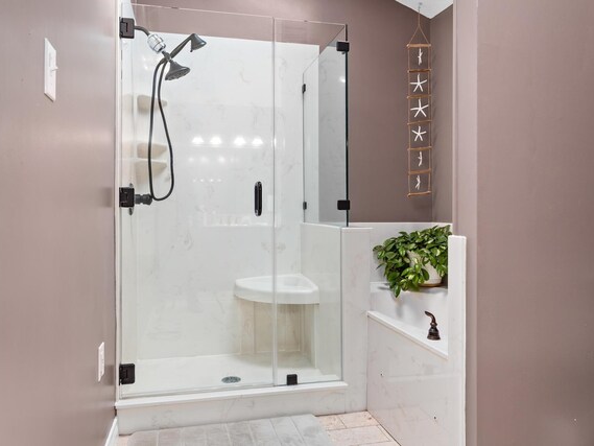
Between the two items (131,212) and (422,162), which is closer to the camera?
(131,212)

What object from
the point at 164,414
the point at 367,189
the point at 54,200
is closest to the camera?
the point at 54,200

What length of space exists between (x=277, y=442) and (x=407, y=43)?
9.14 feet

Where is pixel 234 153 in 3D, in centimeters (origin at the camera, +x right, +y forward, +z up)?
(-35, 261, 39)

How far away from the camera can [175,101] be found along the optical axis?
8.27ft

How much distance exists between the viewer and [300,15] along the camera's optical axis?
10.7 ft

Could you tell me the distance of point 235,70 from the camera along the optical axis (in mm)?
2602

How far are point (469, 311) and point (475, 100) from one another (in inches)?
27.4

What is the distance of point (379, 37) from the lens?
3345 mm

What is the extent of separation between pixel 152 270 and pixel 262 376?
0.83 metres

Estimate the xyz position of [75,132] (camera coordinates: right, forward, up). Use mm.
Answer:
(-674, 1411, 277)

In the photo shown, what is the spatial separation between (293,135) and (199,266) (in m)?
0.92

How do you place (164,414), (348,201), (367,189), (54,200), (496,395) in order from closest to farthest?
(54,200)
(496,395)
(164,414)
(348,201)
(367,189)

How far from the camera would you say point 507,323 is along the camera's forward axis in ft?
5.10

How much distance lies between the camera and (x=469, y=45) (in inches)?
60.9

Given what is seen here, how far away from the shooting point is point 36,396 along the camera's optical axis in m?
1.04

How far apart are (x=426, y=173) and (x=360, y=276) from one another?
121 cm

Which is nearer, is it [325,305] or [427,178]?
[325,305]

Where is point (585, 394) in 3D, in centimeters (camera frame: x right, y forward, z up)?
(101, 163, -60)

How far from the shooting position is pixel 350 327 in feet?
8.25

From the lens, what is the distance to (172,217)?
254 centimetres

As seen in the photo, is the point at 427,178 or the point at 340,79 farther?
the point at 427,178

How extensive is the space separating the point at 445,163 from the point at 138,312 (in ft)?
7.20
